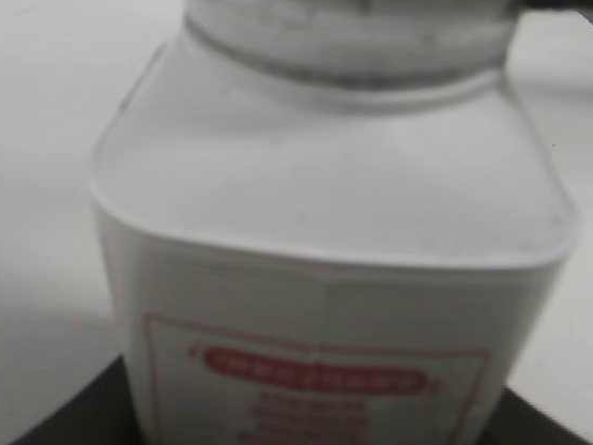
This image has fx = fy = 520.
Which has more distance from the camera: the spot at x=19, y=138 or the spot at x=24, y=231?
I'd go with the spot at x=19, y=138.
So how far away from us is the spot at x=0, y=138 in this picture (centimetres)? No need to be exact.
I'd estimate 21cm.
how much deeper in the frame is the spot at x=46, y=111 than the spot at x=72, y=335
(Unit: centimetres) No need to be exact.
About 7cm further away.
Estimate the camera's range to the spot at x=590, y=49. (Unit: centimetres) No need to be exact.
Somewhere near 35cm.
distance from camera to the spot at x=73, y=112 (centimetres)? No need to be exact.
It's 23cm away.
